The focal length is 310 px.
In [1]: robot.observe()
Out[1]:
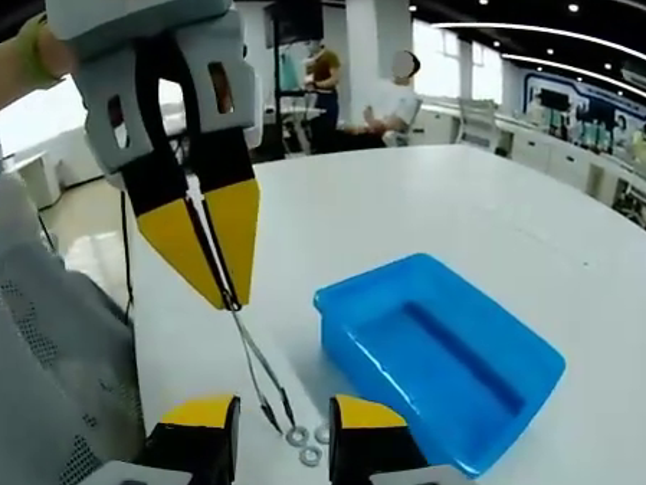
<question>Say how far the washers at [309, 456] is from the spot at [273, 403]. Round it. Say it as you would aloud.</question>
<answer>five centimetres</answer>
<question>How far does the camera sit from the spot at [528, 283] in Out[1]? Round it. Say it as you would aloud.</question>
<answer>thirty-two centimetres</answer>
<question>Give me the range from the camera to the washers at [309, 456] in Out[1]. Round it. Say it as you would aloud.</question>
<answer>sixteen centimetres</answer>
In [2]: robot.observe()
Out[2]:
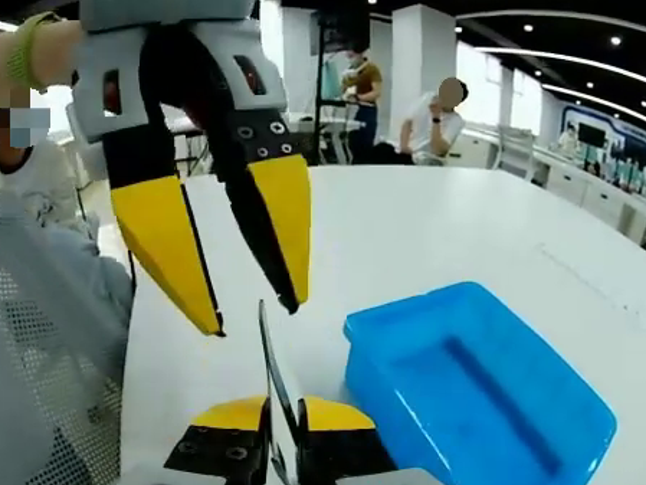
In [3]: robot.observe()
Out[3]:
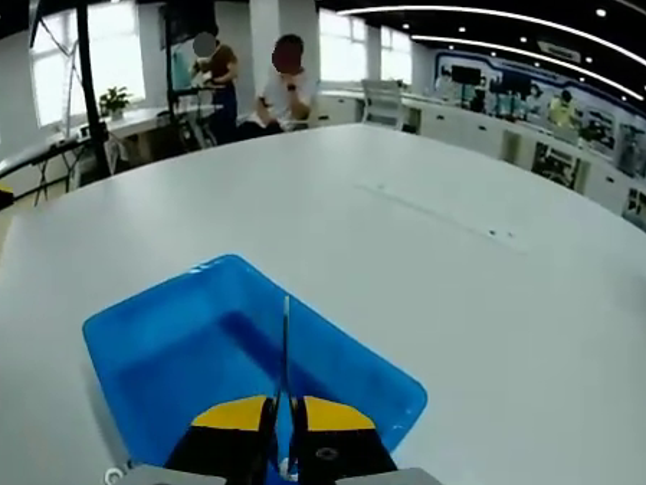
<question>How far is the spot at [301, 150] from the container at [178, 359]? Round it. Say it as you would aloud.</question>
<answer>sixty centimetres</answer>
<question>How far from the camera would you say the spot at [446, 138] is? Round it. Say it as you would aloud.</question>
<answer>two hundred thirty-three centimetres</answer>
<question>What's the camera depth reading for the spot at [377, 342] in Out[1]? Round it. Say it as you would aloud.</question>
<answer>twenty-four centimetres</answer>
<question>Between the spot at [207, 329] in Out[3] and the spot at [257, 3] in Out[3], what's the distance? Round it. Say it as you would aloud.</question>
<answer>four hundred fifty-two centimetres</answer>
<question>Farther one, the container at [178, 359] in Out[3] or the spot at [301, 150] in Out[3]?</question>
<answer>the spot at [301, 150] in Out[3]</answer>
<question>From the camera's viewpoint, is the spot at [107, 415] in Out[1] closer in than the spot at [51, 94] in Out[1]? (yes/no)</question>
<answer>yes</answer>
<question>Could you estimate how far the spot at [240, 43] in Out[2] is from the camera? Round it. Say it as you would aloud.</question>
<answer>ten centimetres</answer>
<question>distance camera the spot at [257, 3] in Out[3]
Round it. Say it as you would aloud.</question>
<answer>three hundred fifteen centimetres</answer>
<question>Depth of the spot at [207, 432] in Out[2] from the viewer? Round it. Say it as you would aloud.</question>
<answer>seven centimetres</answer>
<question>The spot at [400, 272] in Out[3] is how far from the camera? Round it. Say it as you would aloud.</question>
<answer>thirty centimetres</answer>
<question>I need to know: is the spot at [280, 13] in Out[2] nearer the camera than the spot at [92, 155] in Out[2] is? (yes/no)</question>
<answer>no</answer>
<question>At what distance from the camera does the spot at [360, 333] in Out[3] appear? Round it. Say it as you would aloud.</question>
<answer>twenty-three centimetres</answer>
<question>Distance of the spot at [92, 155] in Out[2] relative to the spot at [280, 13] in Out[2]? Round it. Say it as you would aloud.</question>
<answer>four hundred sixty-one centimetres</answer>
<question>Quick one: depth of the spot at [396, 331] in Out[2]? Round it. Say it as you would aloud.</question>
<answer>twenty centimetres</answer>
